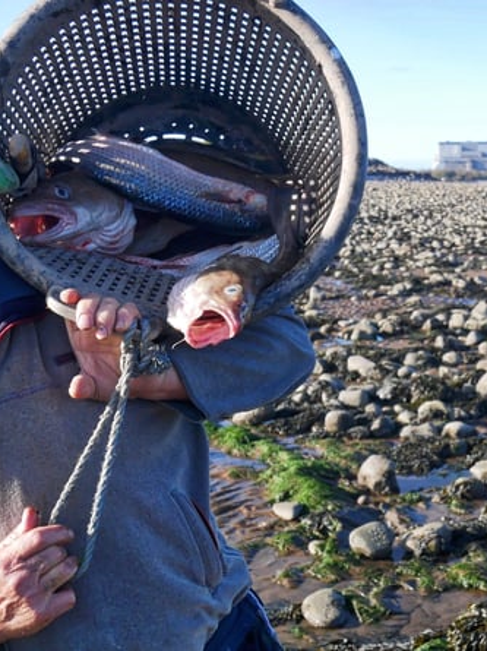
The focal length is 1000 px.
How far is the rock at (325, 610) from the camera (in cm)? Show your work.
Opposite edges: (300, 608), (348, 608)
Actual span: about 22.0 cm
Apparent span = 348 - 300 = 48 px
Distance = focal length * actual span / apparent span = 1000 * 22.0 / 48 = 458.3 cm
